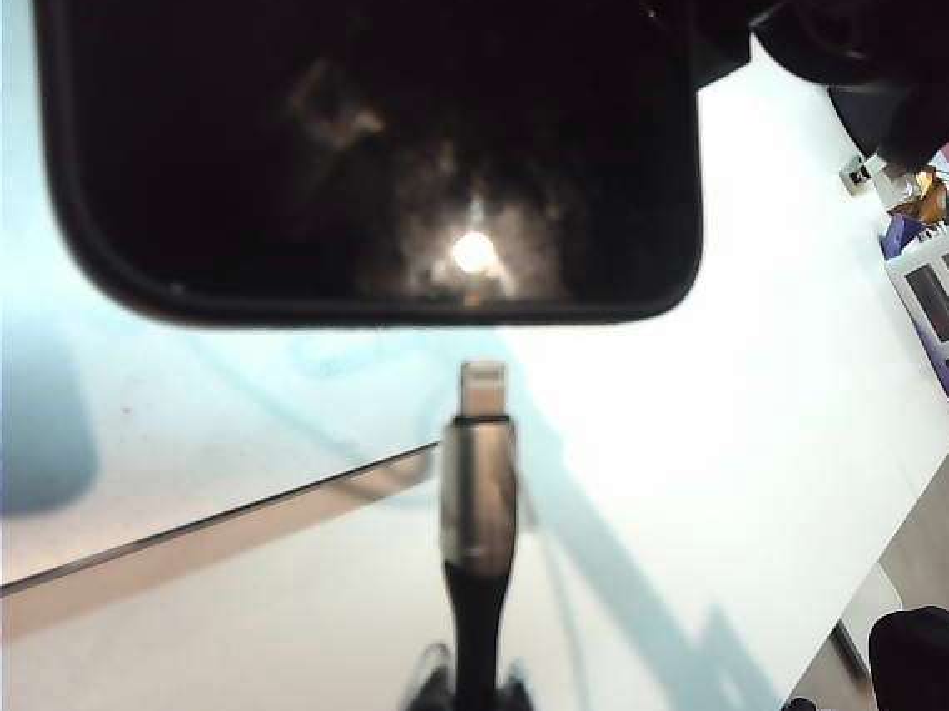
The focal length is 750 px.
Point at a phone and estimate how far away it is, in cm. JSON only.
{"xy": [368, 140], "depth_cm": 8.5}
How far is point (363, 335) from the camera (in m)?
0.27
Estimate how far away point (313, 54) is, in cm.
8.3
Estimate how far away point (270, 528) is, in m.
0.24
